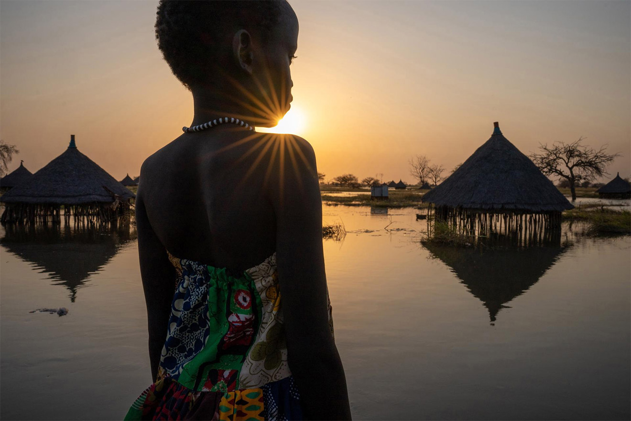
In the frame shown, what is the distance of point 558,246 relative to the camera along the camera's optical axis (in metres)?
11.8

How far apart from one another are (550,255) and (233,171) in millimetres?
11090

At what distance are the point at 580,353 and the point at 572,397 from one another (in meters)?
1.07

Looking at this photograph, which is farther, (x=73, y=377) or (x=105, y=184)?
(x=105, y=184)

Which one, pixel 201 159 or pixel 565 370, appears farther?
pixel 565 370

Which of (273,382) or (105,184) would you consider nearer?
(273,382)

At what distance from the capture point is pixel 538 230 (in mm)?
15453

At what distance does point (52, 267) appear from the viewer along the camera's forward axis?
28.8 feet

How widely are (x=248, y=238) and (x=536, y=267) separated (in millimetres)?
9357

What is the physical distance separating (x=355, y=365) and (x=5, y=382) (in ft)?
9.70

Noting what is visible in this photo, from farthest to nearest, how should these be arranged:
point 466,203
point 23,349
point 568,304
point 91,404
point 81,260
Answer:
point 466,203 → point 81,260 → point 568,304 → point 23,349 → point 91,404

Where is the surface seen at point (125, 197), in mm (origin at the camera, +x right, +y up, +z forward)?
(-8098, 562, 19359)

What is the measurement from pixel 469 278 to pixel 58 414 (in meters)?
6.54

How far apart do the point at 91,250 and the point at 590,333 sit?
10.3m

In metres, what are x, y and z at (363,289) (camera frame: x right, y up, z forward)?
(0.75, -1.23, 7.07)

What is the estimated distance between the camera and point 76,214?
17.3 meters

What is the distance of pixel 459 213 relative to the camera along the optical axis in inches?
580

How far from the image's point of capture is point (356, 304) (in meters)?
6.16

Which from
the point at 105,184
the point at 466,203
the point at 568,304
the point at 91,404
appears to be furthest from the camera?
the point at 105,184

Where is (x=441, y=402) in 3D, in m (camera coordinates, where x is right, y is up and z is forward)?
(0.97, -1.47, 3.48)

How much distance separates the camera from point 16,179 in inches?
1157

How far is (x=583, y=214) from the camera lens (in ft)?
65.5

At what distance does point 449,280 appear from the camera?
305 inches
